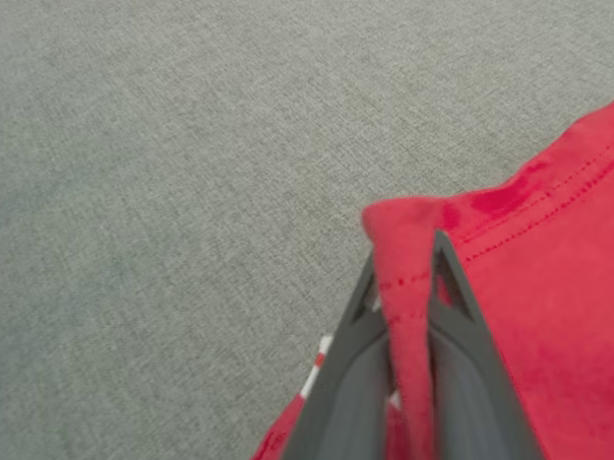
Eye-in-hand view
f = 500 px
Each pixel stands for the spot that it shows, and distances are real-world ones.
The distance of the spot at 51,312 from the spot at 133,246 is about 3.2 cm.
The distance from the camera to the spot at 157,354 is 16.1 cm.
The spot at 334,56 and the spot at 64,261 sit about 13.9 cm from each other.
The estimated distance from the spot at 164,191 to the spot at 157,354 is 6.5 cm.
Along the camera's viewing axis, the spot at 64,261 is 19.1 cm out.
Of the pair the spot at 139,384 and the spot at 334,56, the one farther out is the spot at 334,56.
